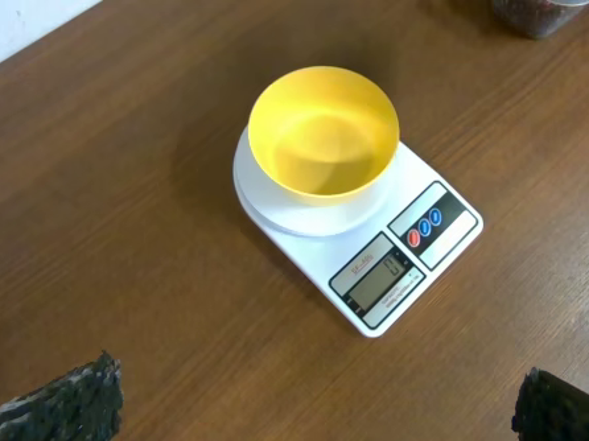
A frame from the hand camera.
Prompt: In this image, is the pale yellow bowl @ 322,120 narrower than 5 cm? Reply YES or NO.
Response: NO

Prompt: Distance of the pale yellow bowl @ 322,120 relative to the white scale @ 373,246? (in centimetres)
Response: around 12.3 cm

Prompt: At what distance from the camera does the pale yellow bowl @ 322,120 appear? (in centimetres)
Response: around 39.2 cm

